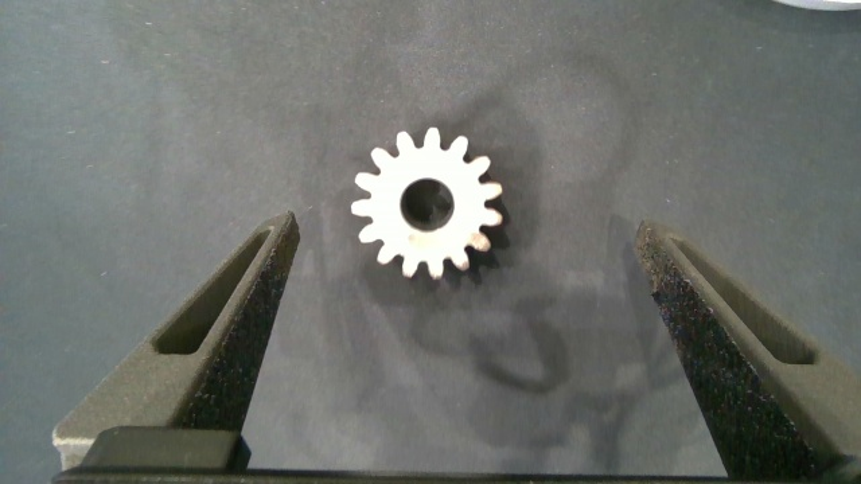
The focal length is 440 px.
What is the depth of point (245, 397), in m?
0.091
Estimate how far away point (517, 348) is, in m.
0.157
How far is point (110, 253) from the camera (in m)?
0.150
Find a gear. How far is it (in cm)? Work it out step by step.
Location: (447, 230)
Opposite edges: (378, 147), (465, 245)
Size in pixels = sqrt((465 - 378)**2 + (245 - 147)**2) = 131 px
Real size ~ 3.8 cm
Depth = focal length * real size / size in pixels = 440 * 3.8 / 131 = 12.8 cm
